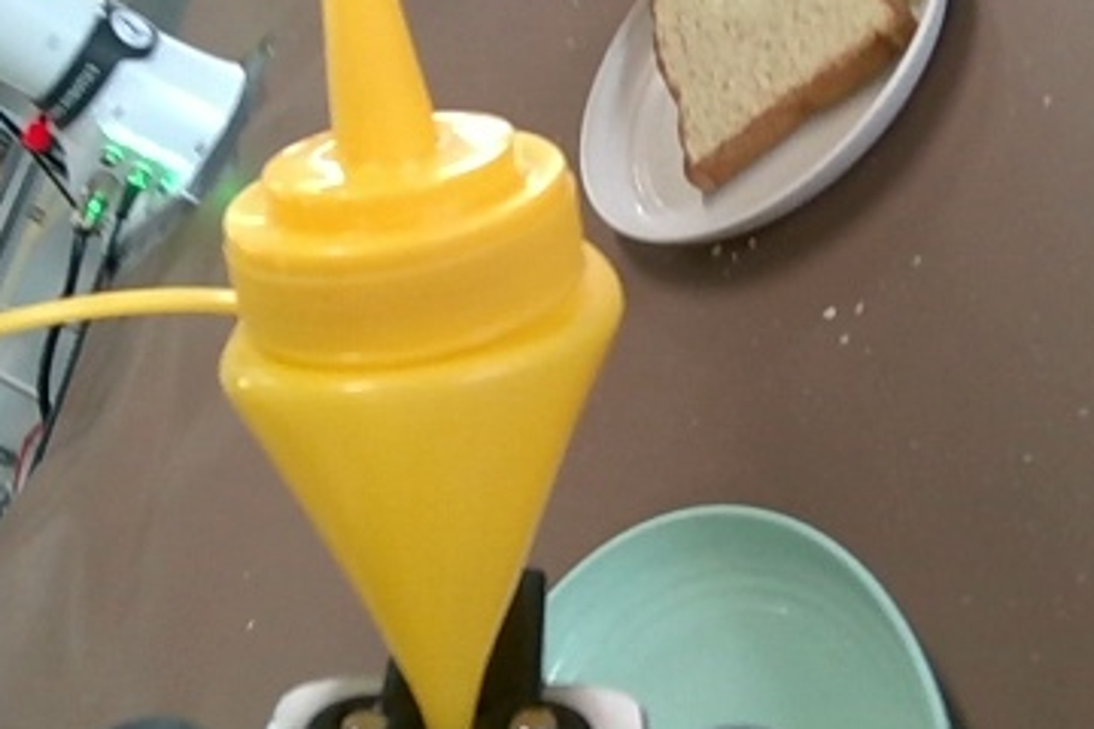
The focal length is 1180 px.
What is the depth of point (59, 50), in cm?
101.3
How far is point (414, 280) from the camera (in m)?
0.11
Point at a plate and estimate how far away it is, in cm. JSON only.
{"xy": [639, 192], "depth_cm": 54.4}
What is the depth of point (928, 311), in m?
0.40
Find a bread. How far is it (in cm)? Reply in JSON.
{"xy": [776, 7], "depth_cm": 50.9}
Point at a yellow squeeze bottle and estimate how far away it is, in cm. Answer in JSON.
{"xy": [430, 311], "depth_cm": 11.3}
